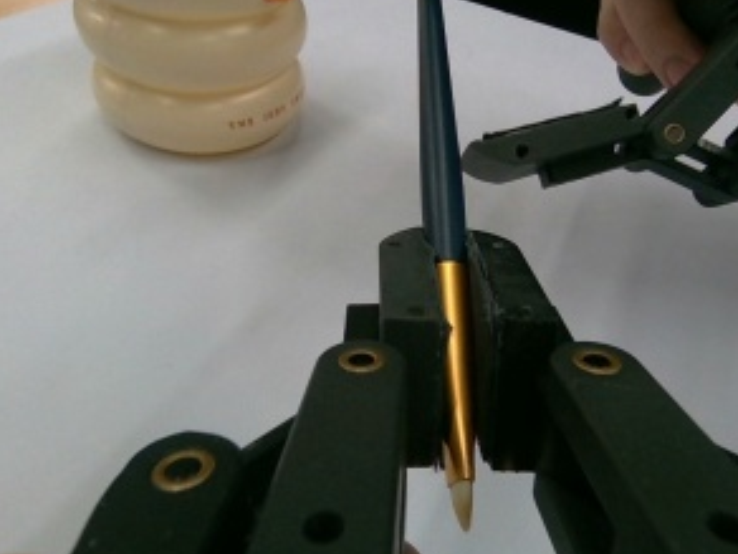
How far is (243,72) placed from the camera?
9.48 inches

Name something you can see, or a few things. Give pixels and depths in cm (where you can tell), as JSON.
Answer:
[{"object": "cream ringed pot", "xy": [193, 67], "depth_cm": 23.1}, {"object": "dark blue pencil", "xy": [438, 127]}]

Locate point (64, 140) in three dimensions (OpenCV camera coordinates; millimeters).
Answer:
(-146, -66, 267)

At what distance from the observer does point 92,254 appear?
8.70 inches

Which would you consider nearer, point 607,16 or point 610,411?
point 610,411

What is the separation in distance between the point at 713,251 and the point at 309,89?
9.23 inches

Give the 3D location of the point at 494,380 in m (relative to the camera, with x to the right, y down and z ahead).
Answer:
(0.019, 0.016, 0.082)

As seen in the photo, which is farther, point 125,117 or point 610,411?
point 125,117

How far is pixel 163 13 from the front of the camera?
0.216 m

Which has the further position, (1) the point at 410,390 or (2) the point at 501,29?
(2) the point at 501,29

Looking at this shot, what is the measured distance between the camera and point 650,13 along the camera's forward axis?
180 mm

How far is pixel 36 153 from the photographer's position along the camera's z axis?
10.17 inches

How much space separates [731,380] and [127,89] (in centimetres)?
28.3

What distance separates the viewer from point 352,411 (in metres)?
0.066

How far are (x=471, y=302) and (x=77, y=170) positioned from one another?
0.224 metres

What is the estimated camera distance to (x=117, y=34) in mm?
227

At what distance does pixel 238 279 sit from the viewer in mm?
220

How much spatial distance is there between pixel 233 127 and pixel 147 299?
0.092m
